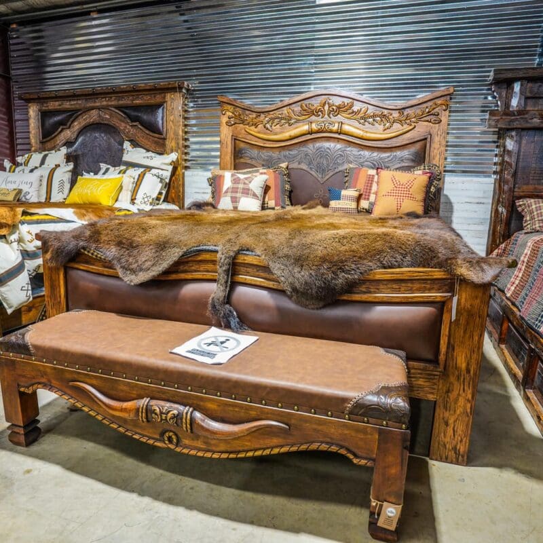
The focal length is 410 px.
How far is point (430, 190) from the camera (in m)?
3.180
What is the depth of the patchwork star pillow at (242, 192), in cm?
321.7
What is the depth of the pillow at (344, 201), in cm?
309.8
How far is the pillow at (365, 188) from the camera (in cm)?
317.8
